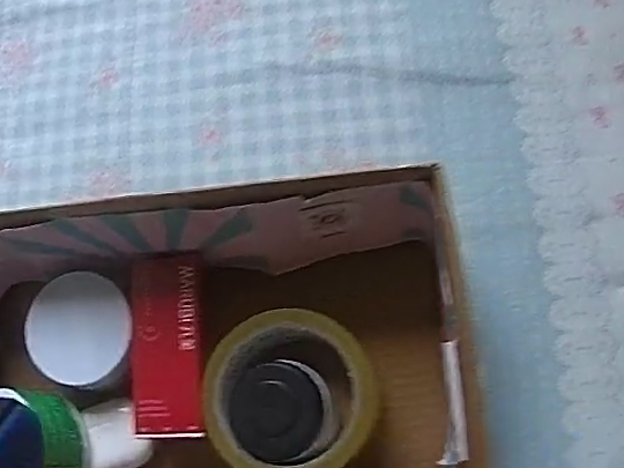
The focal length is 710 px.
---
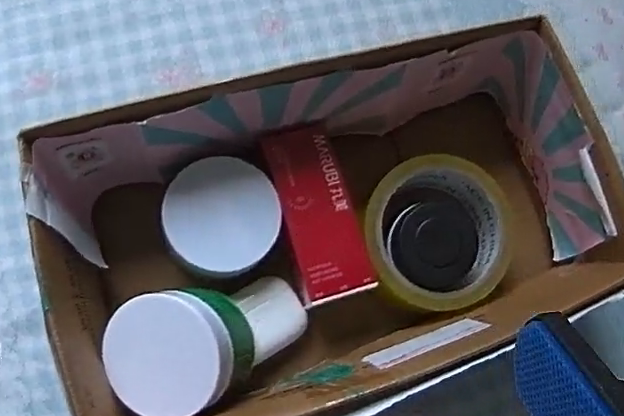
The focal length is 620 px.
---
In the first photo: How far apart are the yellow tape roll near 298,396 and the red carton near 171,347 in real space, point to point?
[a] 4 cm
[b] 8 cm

b

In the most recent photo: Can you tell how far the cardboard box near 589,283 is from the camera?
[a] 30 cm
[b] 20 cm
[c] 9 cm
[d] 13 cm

a

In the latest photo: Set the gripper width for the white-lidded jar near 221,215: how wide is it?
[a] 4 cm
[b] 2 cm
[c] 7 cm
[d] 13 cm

c

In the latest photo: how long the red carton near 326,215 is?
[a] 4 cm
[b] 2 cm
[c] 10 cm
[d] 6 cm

c

